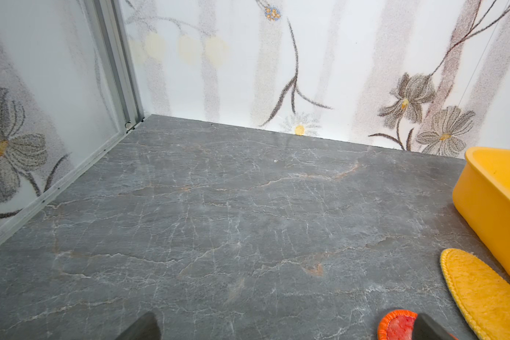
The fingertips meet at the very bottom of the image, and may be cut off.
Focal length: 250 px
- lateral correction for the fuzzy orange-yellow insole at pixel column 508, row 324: right
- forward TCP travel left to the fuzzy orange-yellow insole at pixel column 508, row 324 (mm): 74
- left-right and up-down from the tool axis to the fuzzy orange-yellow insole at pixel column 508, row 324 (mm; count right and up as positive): 187, -103
